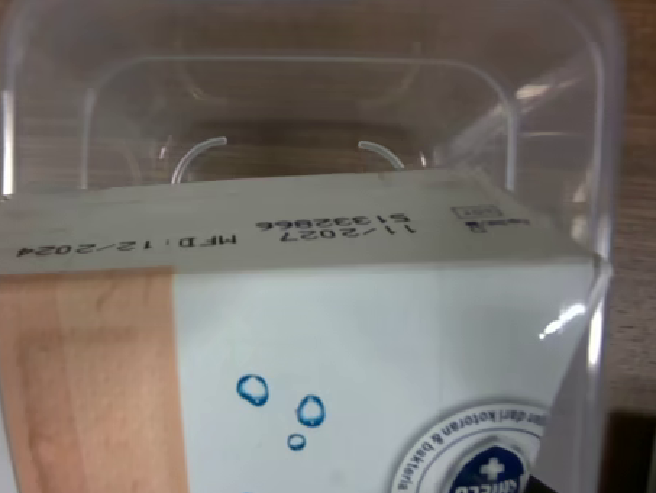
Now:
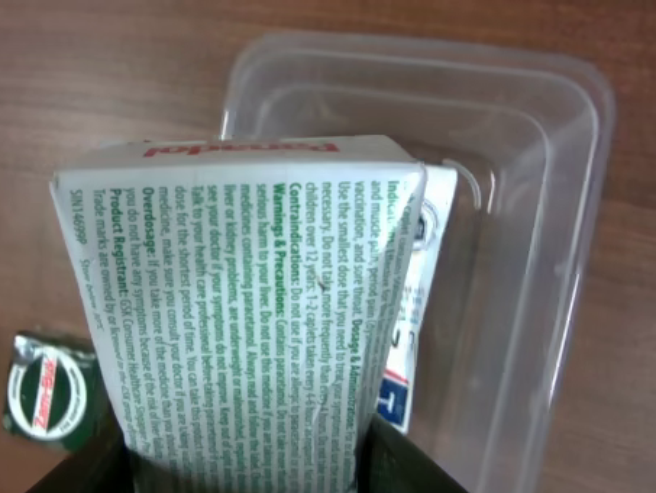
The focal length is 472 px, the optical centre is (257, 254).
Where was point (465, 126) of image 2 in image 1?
[380, 95]
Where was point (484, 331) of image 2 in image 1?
hidden
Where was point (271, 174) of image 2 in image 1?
moved
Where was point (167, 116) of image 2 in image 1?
out of view
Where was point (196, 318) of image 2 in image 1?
moved
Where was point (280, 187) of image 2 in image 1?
moved
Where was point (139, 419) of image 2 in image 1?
moved
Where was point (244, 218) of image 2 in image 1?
moved
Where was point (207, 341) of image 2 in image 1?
moved
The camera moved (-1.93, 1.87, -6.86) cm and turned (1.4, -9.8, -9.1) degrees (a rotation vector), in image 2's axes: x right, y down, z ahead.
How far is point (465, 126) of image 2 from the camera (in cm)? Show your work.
Same point in image 1: (380, 95)
Lens distortion: small
Corrected for the turn = (380, 95) rotated by (-1.4, 9.8, 9.1) degrees = (494, 127)
Parallax in x = 494 - 465 = 29 px
Pixels from centre = 494 - 257 = 237 px
Depth = (focal length * move right - pixels from centre * move ahead) / parallax = (472 * (-1.93) - 237 * (-6.86)) / 29 = (-910.96 - (-1625.82)) / 29 = 714.86 / 29 = 24.7 cm
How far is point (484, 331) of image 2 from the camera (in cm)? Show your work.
Same point in image 1: hidden, so can't triangulate
Depth by eye: about 25.4 cm
